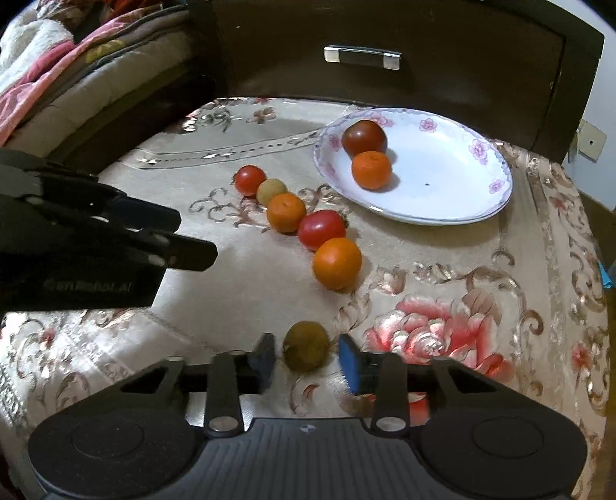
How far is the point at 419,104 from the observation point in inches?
11.04

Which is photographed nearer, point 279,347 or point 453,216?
point 279,347

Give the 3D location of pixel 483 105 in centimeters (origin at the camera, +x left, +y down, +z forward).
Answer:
(-19.8, -18.9, 23.9)

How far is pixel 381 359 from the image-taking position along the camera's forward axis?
93 mm

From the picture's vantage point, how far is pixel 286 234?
0.726ft

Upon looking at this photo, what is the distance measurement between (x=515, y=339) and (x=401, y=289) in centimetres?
8.8

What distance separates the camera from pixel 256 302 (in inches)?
7.44

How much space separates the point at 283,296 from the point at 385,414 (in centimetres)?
13.6

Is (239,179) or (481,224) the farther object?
(239,179)

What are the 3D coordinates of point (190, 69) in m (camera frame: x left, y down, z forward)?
(0.201, -0.342, 0.362)

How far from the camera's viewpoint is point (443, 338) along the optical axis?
6.26 inches

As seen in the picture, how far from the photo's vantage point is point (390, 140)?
26.8 centimetres

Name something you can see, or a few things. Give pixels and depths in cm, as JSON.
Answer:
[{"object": "metal handle", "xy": [362, 56], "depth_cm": 24.9}, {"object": "white flowered plate", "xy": [454, 184], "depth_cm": 22.5}, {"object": "small tomato", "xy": [250, 179], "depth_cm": 23.4}, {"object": "floral tablecloth", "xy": [442, 327], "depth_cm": 16.4}, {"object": "dark red tomato", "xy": [364, 137], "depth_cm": 22.6}, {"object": "brownish-green fruit", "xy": [305, 345], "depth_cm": 14.9}]

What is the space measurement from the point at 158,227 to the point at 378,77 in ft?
0.967

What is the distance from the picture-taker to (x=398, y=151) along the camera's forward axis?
0.852 ft

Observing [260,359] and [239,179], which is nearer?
[260,359]

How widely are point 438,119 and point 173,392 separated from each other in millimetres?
325

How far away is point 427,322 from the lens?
167 mm
